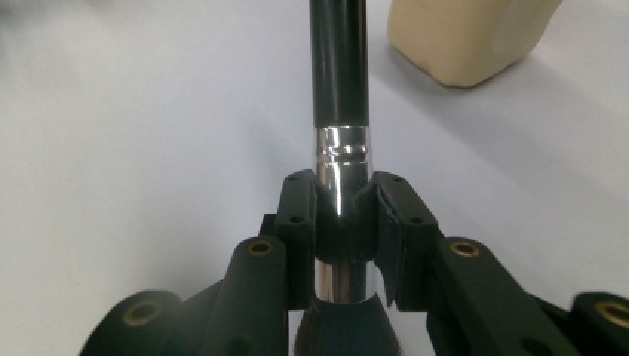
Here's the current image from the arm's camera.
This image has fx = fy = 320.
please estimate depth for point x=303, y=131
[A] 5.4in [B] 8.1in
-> [B]
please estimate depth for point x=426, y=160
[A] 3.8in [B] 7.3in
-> [B]
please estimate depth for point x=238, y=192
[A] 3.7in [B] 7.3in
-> [B]
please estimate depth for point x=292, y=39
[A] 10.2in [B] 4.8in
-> [A]
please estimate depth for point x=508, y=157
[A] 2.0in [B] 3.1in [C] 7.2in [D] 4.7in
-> [C]
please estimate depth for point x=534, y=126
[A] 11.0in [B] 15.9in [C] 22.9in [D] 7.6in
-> [D]
